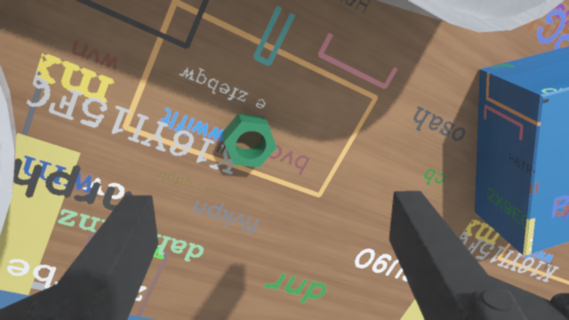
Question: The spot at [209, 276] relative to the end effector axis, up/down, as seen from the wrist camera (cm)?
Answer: Down: 7.8 centimeters.

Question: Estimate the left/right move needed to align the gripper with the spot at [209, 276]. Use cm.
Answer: Left: 3.2 centimeters.

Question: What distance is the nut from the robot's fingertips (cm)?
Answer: 7.5 centimeters.

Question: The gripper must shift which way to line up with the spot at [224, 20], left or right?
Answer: Left.

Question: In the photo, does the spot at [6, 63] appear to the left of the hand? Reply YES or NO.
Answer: YES.

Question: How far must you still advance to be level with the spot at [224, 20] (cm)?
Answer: 7.4 centimeters.

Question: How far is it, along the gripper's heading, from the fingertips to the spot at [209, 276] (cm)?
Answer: 7.9 centimeters.

